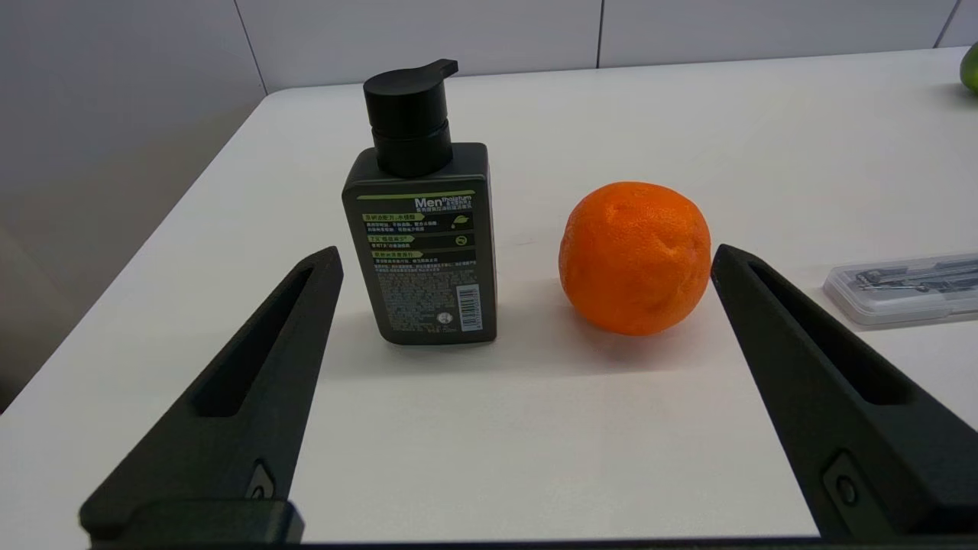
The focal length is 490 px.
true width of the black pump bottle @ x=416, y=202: 6.3 centimetres
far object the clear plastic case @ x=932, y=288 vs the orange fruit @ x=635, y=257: the clear plastic case
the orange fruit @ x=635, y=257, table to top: 7.4 centimetres
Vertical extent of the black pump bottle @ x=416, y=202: 13.7 centimetres
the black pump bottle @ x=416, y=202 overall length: 13.7 centimetres
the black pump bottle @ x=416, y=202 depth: 21.1 centimetres
